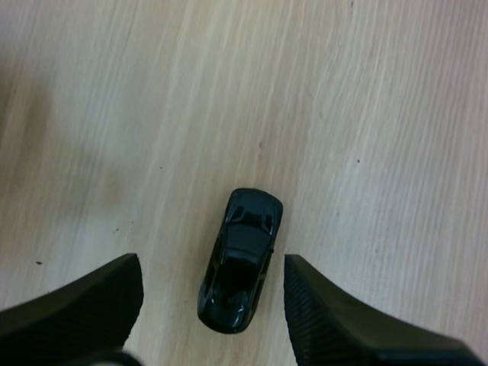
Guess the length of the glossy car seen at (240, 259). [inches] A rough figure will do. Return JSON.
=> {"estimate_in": 3}
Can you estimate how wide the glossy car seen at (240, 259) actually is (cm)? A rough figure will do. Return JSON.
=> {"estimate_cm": 3}
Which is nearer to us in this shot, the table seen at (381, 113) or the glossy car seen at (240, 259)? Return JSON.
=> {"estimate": "glossy car"}
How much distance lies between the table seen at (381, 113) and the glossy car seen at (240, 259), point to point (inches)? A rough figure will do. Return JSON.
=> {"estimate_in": 4}
